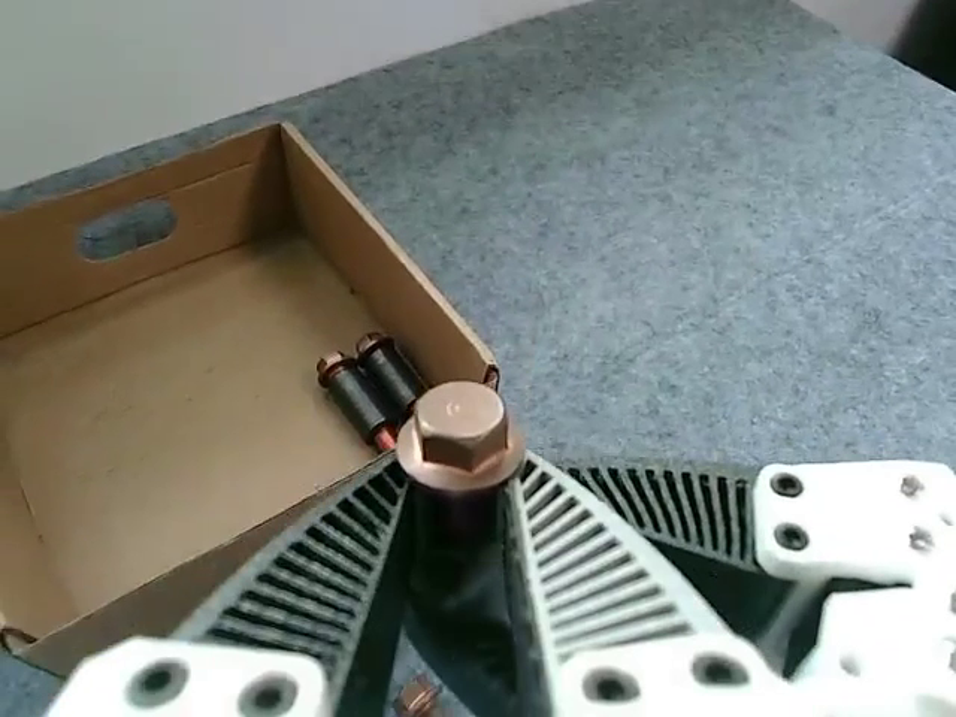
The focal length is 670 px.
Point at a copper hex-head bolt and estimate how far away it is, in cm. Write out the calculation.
Location: (454, 430)
Edges: (402, 465), (508, 416)
Apparent span = √((508 − 402)² + (465 − 416)²) = 117 px
Real span ≈ 2.0 cm
Distance = focal length × real span / apparent span = 670 × 2.0 / 117 = 11.5 cm
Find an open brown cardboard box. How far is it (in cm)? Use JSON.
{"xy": [377, 251], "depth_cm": 31.0}
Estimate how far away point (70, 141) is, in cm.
39.4
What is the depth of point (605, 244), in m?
0.405
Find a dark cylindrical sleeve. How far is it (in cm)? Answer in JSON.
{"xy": [448, 554], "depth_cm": 11.9}
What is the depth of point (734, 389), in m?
0.345
